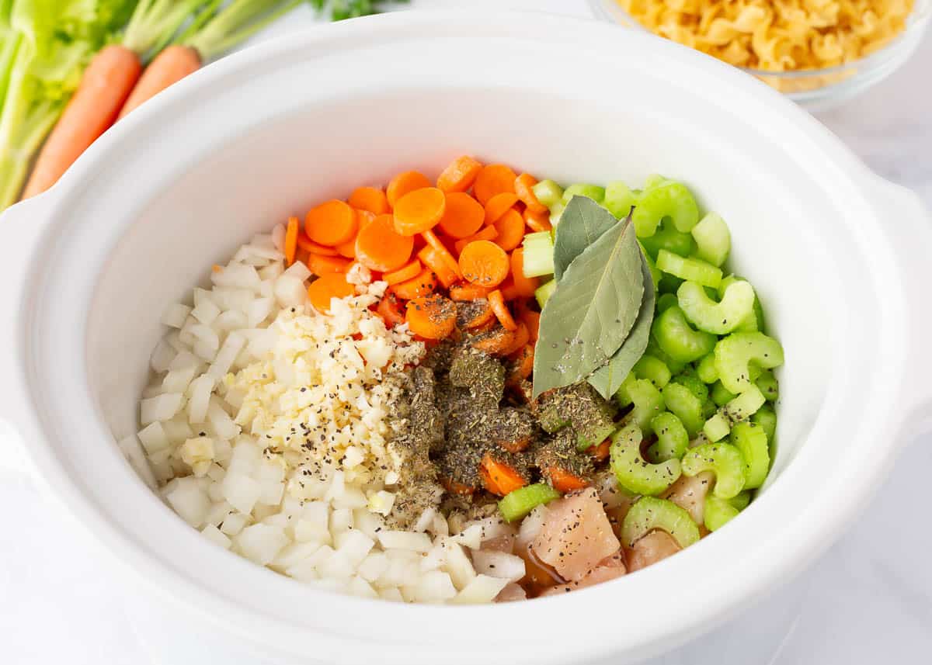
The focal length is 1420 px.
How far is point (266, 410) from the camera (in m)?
0.480
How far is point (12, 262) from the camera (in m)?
0.434
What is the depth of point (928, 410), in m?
0.407
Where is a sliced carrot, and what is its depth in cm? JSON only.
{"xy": [383, 245], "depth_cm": 51.2}
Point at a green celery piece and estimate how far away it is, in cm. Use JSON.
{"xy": [714, 310], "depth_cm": 47.6}
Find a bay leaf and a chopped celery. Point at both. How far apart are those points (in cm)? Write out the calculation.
Bay leaf: pixel (589, 309), depth ≈ 47.1 cm
Chopped celery: pixel (658, 520), depth ≈ 45.4 cm
Offset in the image plane ≈ 7.1 cm
Depth offset = 47.1 - 45.4 = 1.7 cm
Total distance = √(offset in the image plane² + depth offset²) = √(7.1² + 1.7²) = 7.3 cm
